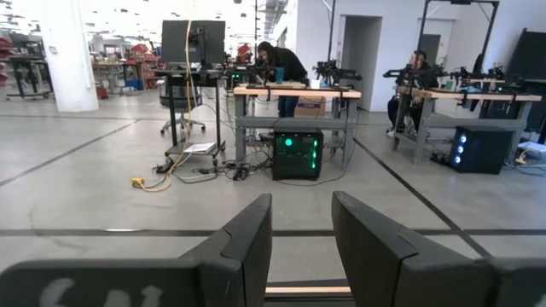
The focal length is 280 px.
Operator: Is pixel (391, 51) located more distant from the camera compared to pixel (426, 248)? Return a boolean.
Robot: true
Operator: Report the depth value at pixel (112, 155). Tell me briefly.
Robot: The camera is 3.00 m from pixel (112, 155).
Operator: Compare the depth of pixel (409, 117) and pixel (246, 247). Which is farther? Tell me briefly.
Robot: Pixel (409, 117) is farther.
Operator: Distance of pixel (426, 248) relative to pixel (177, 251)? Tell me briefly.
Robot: Roughly 1.75 m in a straight line.
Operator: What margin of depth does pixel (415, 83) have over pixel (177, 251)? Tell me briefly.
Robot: About 1.73 m.
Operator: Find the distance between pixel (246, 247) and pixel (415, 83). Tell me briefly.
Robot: Roughly 3.80 m in a straight line.
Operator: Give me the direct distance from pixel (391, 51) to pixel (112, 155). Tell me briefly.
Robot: Around 5.22 m, point to point.
